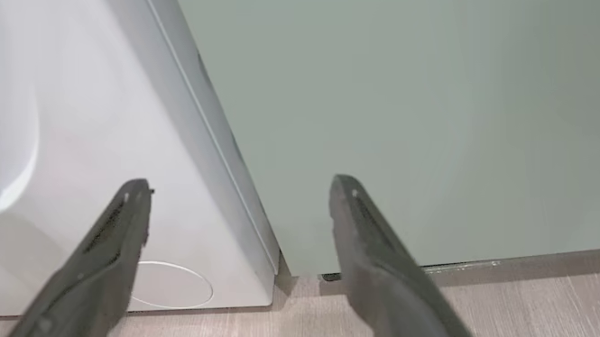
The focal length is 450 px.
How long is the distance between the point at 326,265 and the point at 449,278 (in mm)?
166

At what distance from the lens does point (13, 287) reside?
1.698 feet

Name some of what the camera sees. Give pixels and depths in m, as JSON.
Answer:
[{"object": "pale green cabinet", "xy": [471, 19], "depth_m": 0.260}, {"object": "washing machine", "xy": [83, 91], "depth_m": 0.287}]

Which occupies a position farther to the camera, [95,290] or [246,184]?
[246,184]

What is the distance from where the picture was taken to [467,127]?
1.063 ft

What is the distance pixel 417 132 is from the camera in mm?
326

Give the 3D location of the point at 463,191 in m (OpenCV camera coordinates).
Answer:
(0.128, 0.017, 0.376)

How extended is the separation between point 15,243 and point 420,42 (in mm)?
439

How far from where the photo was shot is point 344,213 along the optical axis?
0.319 feet

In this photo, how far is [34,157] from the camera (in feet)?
1.12

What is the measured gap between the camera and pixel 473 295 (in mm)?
526

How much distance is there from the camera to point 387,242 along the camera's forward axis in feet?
0.29

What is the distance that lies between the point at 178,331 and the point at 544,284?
418mm

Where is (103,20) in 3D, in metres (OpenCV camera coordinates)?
(-0.118, -0.089, 0.246)

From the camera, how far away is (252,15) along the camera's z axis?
0.827ft

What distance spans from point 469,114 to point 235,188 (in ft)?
0.65

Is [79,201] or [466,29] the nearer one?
[466,29]
